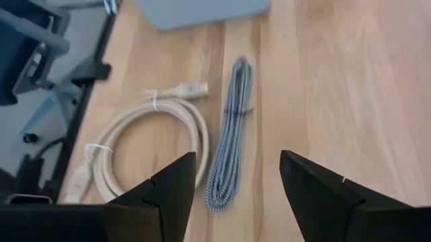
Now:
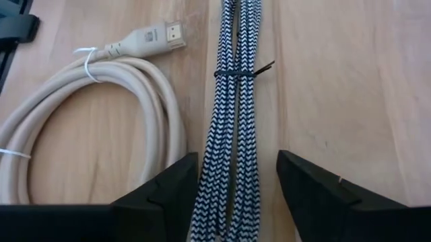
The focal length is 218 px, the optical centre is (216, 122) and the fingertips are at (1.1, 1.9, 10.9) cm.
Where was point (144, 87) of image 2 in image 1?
[187, 116]
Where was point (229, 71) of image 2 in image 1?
[232, 111]
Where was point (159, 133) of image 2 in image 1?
[198, 142]
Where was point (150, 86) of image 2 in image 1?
[191, 116]
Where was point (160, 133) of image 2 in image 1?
[198, 142]
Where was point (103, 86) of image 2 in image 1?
[159, 113]
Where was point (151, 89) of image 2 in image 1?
[192, 118]
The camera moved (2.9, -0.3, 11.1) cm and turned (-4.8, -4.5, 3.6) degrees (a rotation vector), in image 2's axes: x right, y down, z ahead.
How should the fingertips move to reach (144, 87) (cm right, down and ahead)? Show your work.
In image 1: (187, 116)
Lens distortion: small
Corrected for the turn = (187, 116) rotated by (4.8, 4.5, -3.6) degrees = (203, 99)
Shift in x = 203 - 144 = 59 px
Pixels from centre = 203 - 216 = -13 px
Depth = (focal length * move right - pixels from centre * move ahead) / shift = (218 * 2.9 - (-13) * 11.1) / 59 = (632.2 - (-144.3)) / 59 = 776.5 / 59 = 13.2 cm
Right of the camera = (x - centre x) * depth / focal length = (144 - 216) * 13.2 / 218 = -4.4 cm
Down from the camera = (y - centre y) * depth / focal length = (87 - 122) * 13.2 / 218 = -2.1 cm
Offset = (right, down, depth) - fingertips = (-4.4, -2.1, 13.2) - (1.1, 1.9, 10.9) = (-5.5, -4.0, 2.3) cm
Between the fingers? no
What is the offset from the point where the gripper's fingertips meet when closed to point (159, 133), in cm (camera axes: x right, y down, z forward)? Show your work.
In image 1: (198, 142)
Lens distortion: small
Corrected for the turn = (198, 142) rotated by (4.8, 4.5, -3.6) degrees = (216, 124)
Shift in x = 216 - 159 = 57 px
Pixels from centre = 216 - 216 = 0 px
Depth = (focal length * move right - pixels from centre * move ahead) / shift = (218 * 2.9 - 0 * 11.1) / 57 = (632.2 - 0) / 57 = 632.2 / 57 = 11.1 cm
Right of the camera = (x - centre x) * depth / focal length = (159 - 216) * 11.1 / 218 = -2.9 cm
Down from the camera = (y - centre y) * depth / focal length = (133 - 122) * 11.1 / 218 = 0.6 cm
Offset = (right, down, depth) - fingertips = (-2.9, 0.6, 11.1) - (1.1, 1.9, 10.9) = (-4.0, -1.3, 0.2) cm
Between the fingers? maybe
